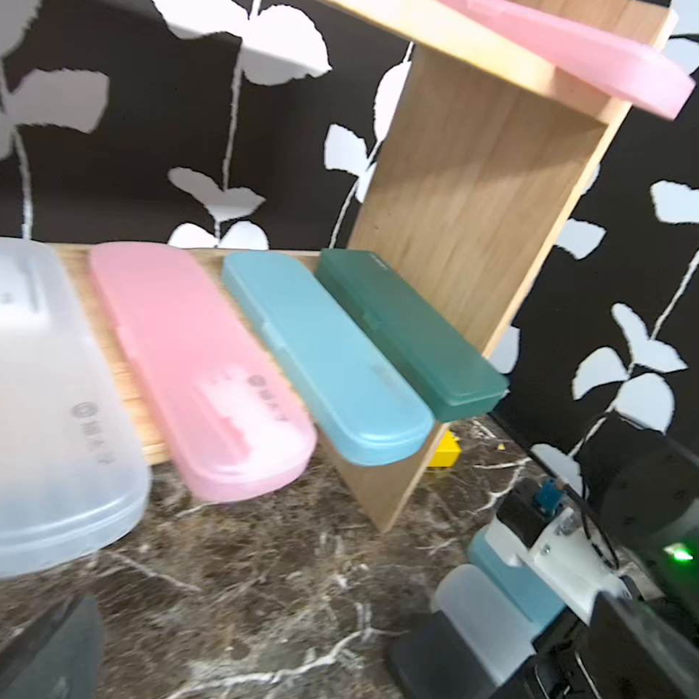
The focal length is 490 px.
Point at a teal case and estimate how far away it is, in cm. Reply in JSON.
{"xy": [440, 363], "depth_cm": 36.9}
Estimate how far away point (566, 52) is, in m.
0.257
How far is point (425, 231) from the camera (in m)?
0.452
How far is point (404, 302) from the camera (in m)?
0.429
